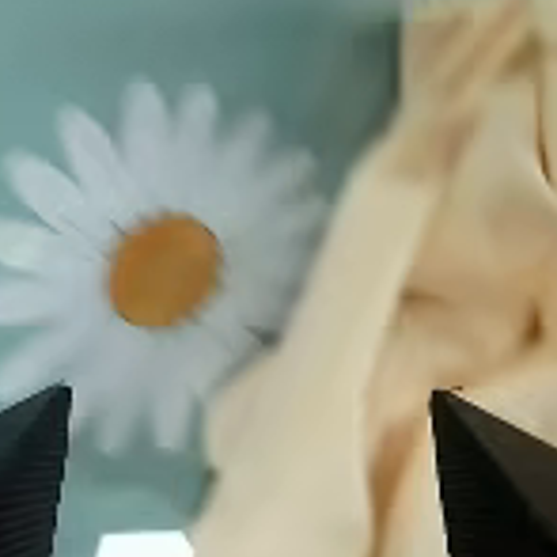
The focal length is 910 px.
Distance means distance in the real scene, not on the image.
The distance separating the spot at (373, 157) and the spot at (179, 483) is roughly 12.5 cm.
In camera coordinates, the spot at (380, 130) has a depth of 30.9 cm.
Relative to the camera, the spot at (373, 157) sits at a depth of 30.7 cm.
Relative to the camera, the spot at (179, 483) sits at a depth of 29.4 cm.
